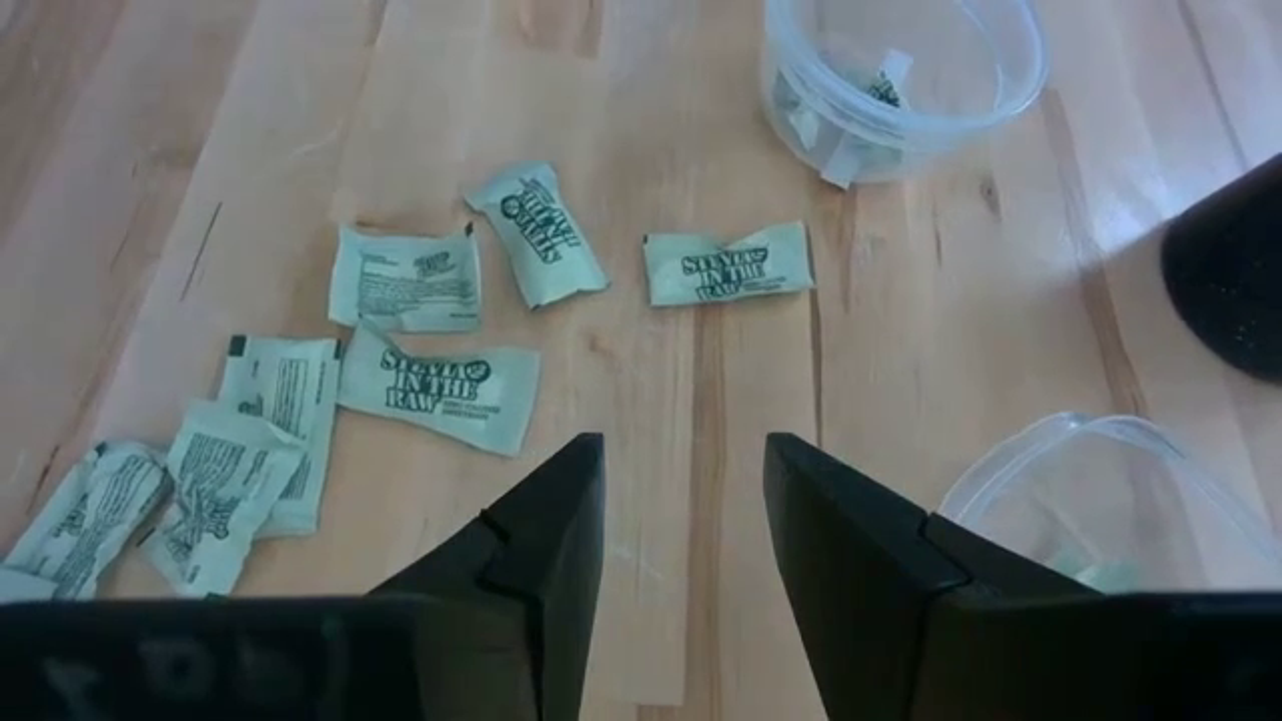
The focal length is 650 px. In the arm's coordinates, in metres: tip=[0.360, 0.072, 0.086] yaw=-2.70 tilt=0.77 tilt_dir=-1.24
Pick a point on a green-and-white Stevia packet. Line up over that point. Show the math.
Green-and-white Stevia packet: pixel (702, 271)
Spot straight below the gripper: (638, 545)
Offset right in the picture ≈ 0.022 m
Offset up in the picture ≈ 0.095 m
Picture right, in the arm's axes = (cos(yaw), sin(yaw)) = (cos(-2.70), sin(-2.70)) = (-0.904, -0.427)
Picture up, in the arm's axes = (-sin(yaw), cos(yaw)) = (0.427, -0.904)
Move = offset right × picture right + offset up × picture up = 0.022 × (-0.904, -0.427) + 0.095 × (0.427, -0.904) = (0.021, -0.095) m
Goal = tip + move = (0.360, 0.072) + (0.021, -0.095) = (0.381, -0.023) m
Length of the move = √(0.021² + (-0.095)²) = 0.097 m
Lined up before moving (within 0.02 m)? 0.097 ≥ 0.02, so no
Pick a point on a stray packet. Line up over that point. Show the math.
Stray packet: pixel (557, 271)
Spot straight below the gripper: (638, 545)
Offset right in the picture ≈ -0.029 m
Offset up in the picture ≈ 0.088 m
Picture right, in the arm's axes = (cos(yaw), sin(yaw)) = (cos(-2.70), sin(-2.70)) = (-0.904, -0.427)
Picture up, in the arm's axes = (-sin(yaw), cos(yaw)) = (0.427, -0.904)
Move = offset right × picture right + offset up × picture up = -0.029 × (-0.904, -0.427) + 0.088 × (0.427, -0.904) = (0.064, -0.067) m
Goal = tip + move = (0.360, 0.072) + (0.064, -0.067) = (0.424, 0.005) m
Length of the move = √(0.064² + (-0.067)²) = 0.093 m
Lined up before moving (within 0.02 m)? 0.093 ≥ 0.02, so no
